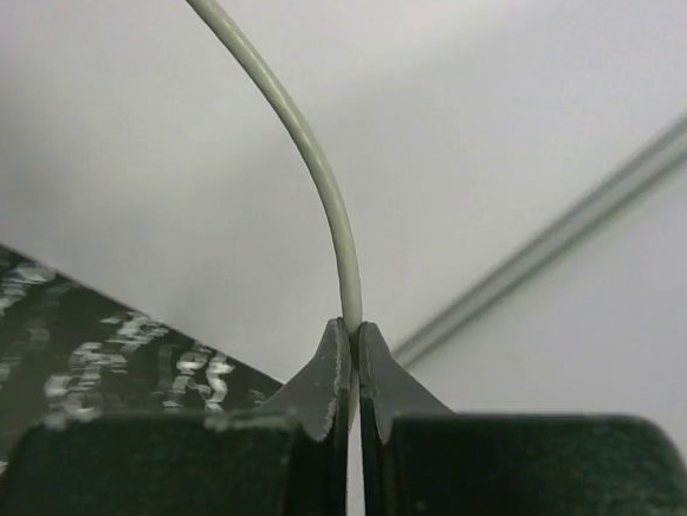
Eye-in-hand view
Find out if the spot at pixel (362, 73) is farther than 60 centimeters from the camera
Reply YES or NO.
NO
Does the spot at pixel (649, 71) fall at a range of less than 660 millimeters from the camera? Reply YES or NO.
YES
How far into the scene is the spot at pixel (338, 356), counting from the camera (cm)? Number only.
11.0
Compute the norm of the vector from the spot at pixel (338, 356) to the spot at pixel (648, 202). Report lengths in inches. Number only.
16.0
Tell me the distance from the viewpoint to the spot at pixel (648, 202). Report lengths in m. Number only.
0.401
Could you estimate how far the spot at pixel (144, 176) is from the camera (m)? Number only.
0.495
